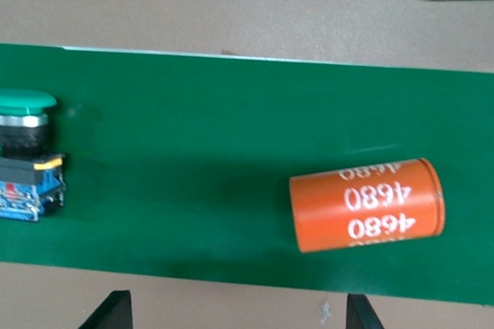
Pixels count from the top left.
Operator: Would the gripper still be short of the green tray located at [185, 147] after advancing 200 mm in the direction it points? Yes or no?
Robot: No
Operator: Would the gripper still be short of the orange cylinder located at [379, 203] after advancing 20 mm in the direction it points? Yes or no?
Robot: Yes
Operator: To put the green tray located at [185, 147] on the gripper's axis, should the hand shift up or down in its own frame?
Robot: For pointing at the green tray located at [185, 147], the required vertical shift in the gripper's frame is up.
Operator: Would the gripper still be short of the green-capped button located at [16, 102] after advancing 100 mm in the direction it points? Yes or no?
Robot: No
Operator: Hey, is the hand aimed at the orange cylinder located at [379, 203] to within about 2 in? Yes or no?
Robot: No
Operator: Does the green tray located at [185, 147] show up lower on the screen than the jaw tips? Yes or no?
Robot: No.
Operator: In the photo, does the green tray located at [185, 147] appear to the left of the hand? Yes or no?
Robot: Yes
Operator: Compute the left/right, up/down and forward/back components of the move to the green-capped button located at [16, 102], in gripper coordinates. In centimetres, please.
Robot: The TCP reaches the green-capped button located at [16, 102] after a tool-frame translation of 13.8 cm left, 9.3 cm up and 6.5 cm forward.
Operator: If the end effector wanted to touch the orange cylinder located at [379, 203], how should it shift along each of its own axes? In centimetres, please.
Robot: In the end effector's own frame, reaching the orange cylinder located at [379, 203] takes a move of 7.1 cm right, 3.8 cm up and 3.5 cm forward.
